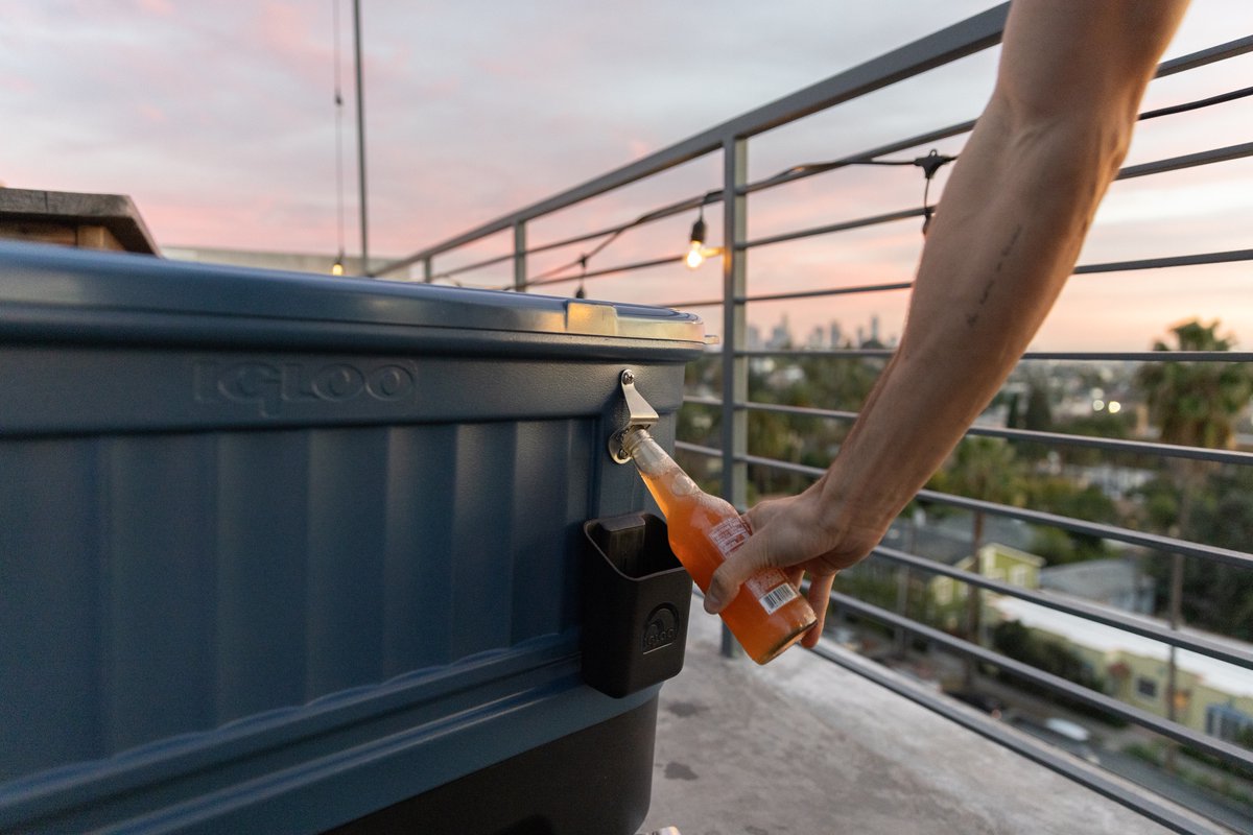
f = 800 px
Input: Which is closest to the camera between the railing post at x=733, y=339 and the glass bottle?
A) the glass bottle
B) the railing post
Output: A
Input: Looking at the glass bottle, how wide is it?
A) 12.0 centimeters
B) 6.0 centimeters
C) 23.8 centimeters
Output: B
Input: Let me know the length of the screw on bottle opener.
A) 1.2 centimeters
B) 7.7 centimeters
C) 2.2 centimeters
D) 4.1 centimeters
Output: B
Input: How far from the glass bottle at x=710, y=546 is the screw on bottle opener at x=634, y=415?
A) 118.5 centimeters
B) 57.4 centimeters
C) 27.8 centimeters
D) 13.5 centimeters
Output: D
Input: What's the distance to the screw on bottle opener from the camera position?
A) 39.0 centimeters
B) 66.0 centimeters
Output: B
